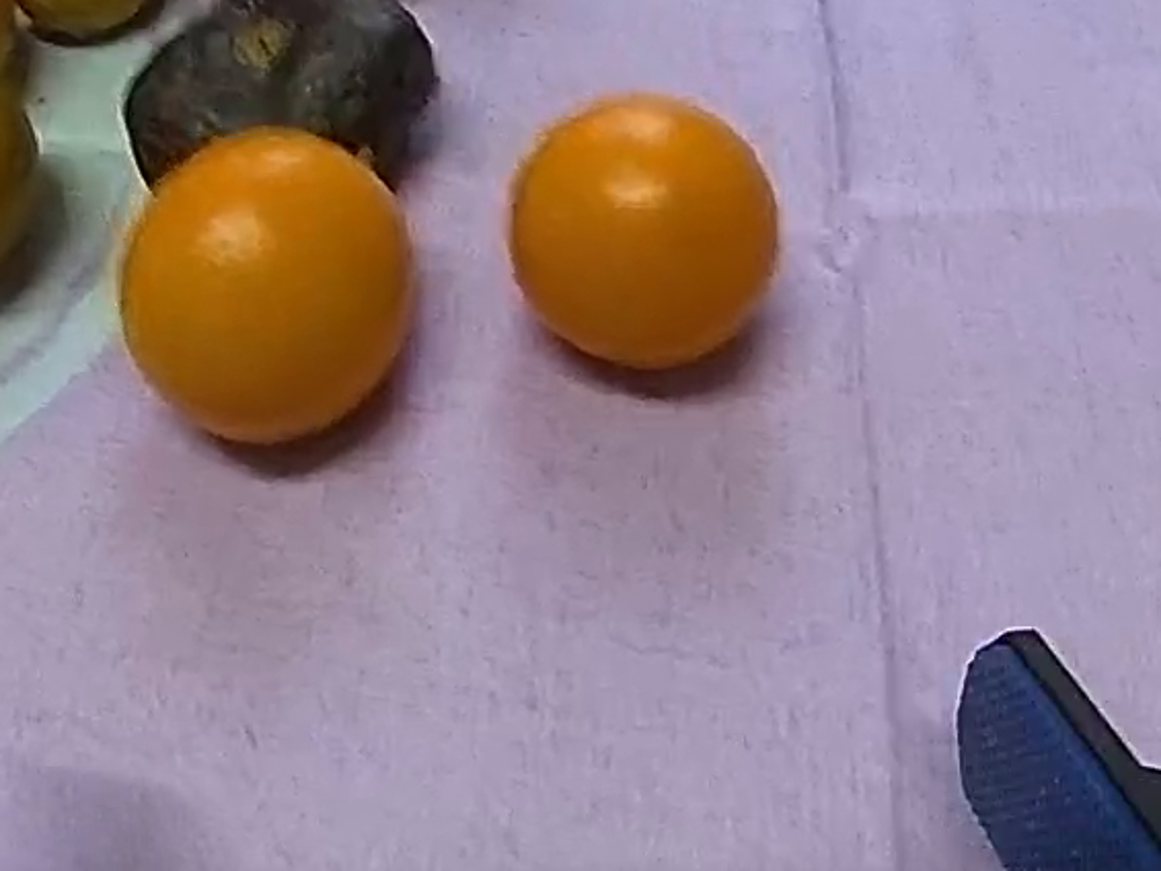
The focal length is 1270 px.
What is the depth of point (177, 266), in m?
0.149
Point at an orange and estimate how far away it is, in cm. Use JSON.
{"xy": [270, 259], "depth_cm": 14.6}
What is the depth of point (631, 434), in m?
0.160
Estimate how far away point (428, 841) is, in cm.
12.9
